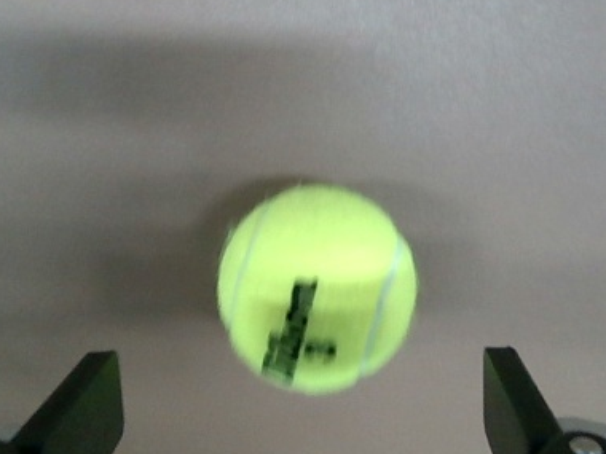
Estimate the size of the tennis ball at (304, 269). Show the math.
Physical size ≈ 6.6 cm
Opposite edges: (264, 201), (367, 375)
Size in pixels = √((367 - 264)² + (375 - 201)²) = 202 px
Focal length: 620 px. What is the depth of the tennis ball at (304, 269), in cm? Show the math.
Distance from the camera = focal length · physical size / size in pixels = 620 · 6.6 / 202 = 20.3 cm
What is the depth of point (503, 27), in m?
0.239
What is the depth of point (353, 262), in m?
0.192
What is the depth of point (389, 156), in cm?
24.4
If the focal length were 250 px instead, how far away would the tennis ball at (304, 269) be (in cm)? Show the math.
Distance from the camera = focal length · physical size / size in pixels = 250 · 6.6 / 202 = 8.2 cm
